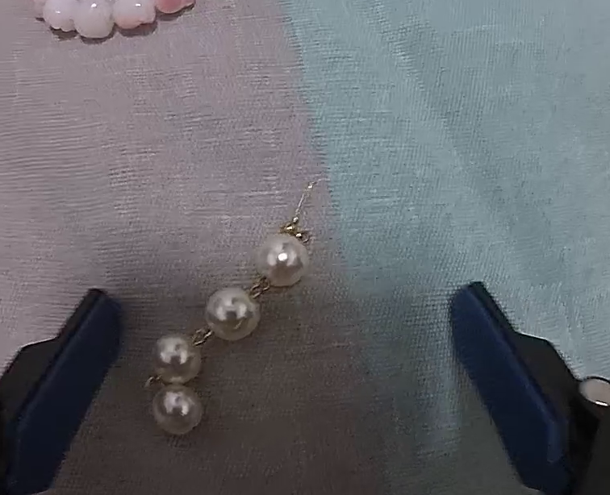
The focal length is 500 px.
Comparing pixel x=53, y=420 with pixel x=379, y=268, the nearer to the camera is pixel x=53, y=420.
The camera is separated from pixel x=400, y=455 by 11 cm.
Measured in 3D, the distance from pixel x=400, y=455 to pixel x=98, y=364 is 7 cm.
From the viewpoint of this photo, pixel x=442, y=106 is 12 cm away.
